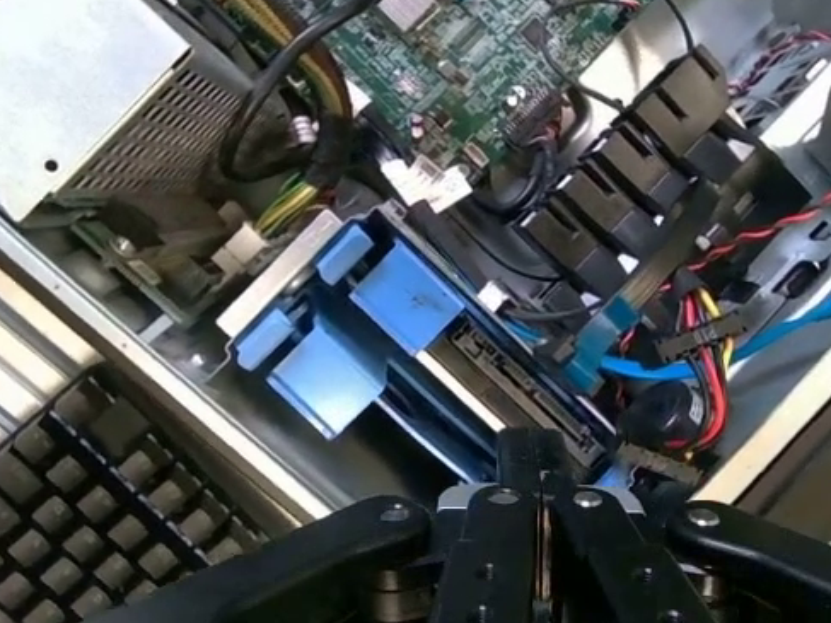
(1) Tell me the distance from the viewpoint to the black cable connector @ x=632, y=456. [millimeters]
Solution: The black cable connector @ x=632, y=456 sits about 191mm away.
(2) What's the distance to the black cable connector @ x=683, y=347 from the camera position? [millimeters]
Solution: 160mm.
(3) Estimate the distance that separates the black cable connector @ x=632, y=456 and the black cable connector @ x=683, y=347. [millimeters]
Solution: They're about 47mm apart.
